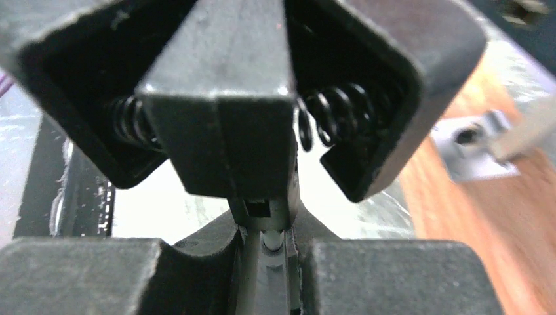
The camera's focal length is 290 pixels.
distance camera to the point at x=505, y=176 (m) ... 0.395
range to the black spring clip at x=223, y=98 (m) ... 0.035
camera depth of the point at x=61, y=189 (m) ... 0.390
3D dist the black spring clip at x=223, y=98 to the point at x=61, y=189 (m) ... 0.467
